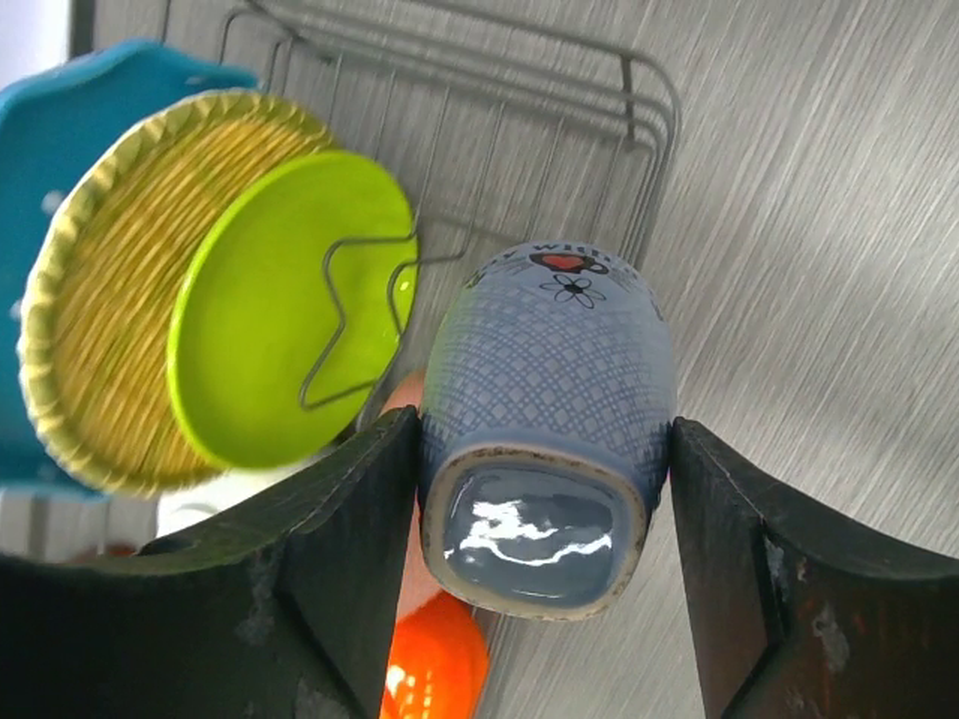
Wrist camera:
### How big is the mug at x=550, y=373 along its longest side? Answer in cm. Roughly is fine.
Approximately 8 cm.

### Could you tell me the width of the mug at x=550, y=373? Answer in cm. Roughly is fine.
It measures about 5 cm.

### Camera-to-lime-green plate at x=255, y=313 range? Answer in cm. Roughly is fine.
It's 26 cm away.

